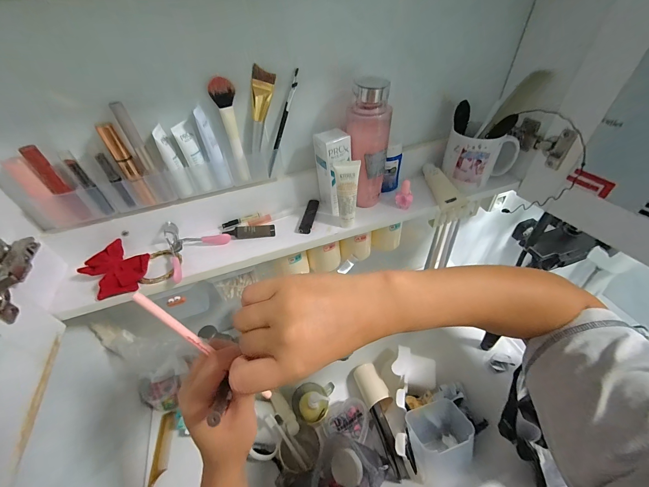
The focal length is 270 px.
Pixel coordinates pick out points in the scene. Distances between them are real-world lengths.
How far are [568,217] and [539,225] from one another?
0.343 m

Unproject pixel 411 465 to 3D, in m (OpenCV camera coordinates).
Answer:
(0.180, 0.461, 0.567)

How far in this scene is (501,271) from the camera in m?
0.249

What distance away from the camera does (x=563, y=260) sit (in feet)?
2.459

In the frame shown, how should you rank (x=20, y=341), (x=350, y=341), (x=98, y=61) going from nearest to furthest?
(x=350, y=341) → (x=20, y=341) → (x=98, y=61)

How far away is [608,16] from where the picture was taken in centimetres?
34.9

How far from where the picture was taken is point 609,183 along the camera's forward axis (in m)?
0.382

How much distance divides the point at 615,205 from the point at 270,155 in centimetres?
49.6

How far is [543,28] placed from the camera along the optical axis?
418mm

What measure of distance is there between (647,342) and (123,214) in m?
2.541

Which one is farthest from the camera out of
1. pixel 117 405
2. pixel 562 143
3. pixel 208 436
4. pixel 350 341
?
pixel 117 405

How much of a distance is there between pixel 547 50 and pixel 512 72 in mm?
55

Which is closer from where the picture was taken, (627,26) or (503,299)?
(503,299)

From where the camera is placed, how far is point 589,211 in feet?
1.350

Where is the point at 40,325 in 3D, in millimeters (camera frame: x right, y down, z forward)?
(-336, 97, 323)

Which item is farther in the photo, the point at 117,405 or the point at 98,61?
the point at 117,405

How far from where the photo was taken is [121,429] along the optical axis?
0.467 m

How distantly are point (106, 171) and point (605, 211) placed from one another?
68.6 cm

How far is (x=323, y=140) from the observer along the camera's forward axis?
386mm

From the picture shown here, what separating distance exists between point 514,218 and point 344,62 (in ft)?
2.184

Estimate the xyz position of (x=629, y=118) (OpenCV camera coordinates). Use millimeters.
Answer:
(390, -160, 350)

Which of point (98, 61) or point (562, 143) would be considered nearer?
point (98, 61)

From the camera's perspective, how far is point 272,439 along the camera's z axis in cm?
61.1
